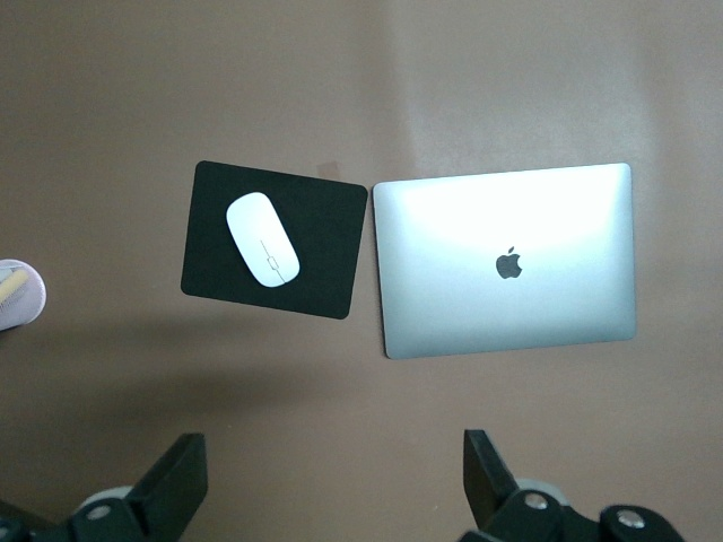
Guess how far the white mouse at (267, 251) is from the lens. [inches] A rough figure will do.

Around 20 inches.

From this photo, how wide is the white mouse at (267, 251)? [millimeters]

Best guess: 56 millimeters.

